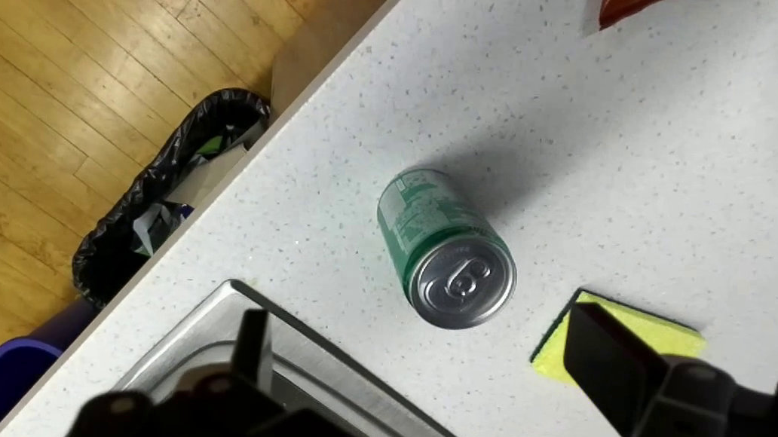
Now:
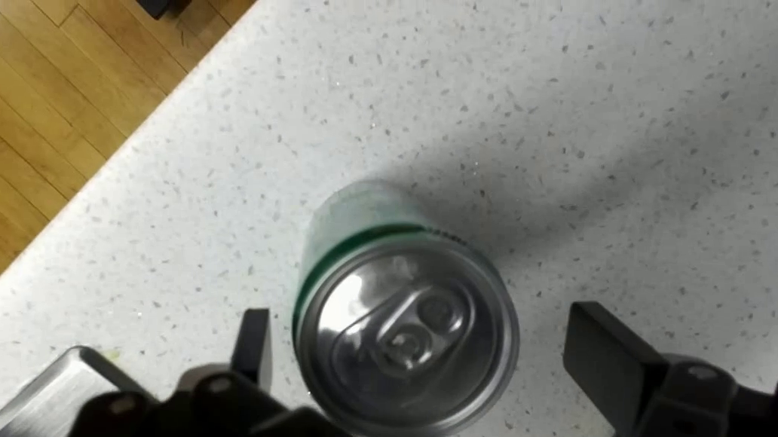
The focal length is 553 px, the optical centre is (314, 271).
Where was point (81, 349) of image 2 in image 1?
[232, 281]
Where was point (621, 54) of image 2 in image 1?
[578, 78]
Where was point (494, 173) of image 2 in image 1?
[496, 157]
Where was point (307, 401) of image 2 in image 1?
[375, 303]
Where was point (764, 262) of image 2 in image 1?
[661, 201]
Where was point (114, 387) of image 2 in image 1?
[255, 304]
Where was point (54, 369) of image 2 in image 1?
[215, 294]
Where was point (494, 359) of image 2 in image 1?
[504, 286]
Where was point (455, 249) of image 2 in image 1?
[486, 240]
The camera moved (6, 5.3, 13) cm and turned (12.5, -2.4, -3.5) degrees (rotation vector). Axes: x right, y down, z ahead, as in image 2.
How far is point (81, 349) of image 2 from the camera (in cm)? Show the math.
In image 1: (232, 281)
Lens distortion: small
Corrected for the turn = (232, 281) rotated by (-12.5, 2.4, 3.5) degrees = (249, 399)
Parallax in x = 249 - 81 = 168 px
Pixels from centre = 249 - 314 = -65 px
Depth = (focal length · move right - pixels from centre · move ahead) / parallax = (553 · 6 - (-65) · 13) / 168 = (3318 - (-845)) / 168 = 4163 / 168 = 24.8 cm
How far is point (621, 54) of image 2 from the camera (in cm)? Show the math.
In image 1: (578, 78)
Lens distortion: small
Corrected for the turn = (578, 78) rotated by (-12.5, 2.4, 3.5) degrees = (601, 219)
Parallax in y = 219 - 54 = 165 px
Pixels from centre = 219 - 271 = -52 px
Depth = (focal length · move down - pixels from centre · move ahead) / parallax = (553 · 5.3 - (-52) · 13) / 165 = (2930.9 - (-676)) / 165 = 3606.9 / 165 = 21.9 cm
